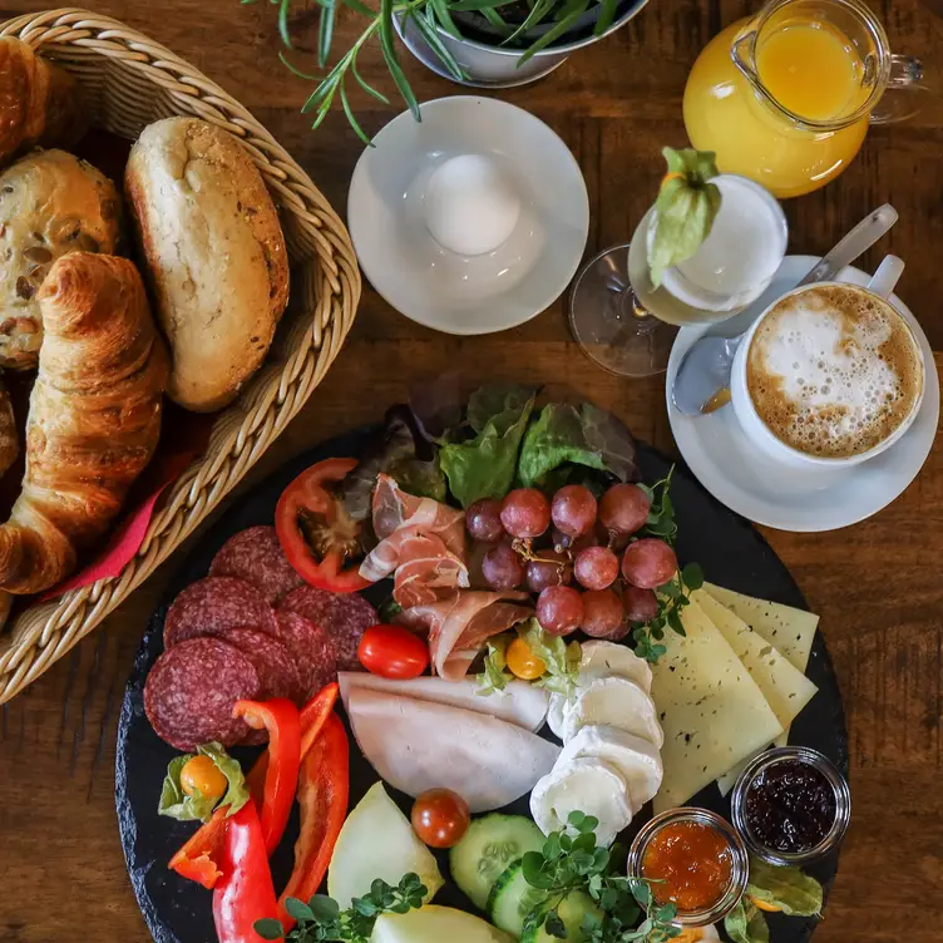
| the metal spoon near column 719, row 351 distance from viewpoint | 84.5 cm |
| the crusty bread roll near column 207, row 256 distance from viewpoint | 71.7 cm |
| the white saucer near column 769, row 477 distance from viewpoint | 84.5 cm |
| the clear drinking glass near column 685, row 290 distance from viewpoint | 74.9 cm |
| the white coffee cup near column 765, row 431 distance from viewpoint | 80.1 cm |
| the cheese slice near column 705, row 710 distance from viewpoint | 85.4 cm |
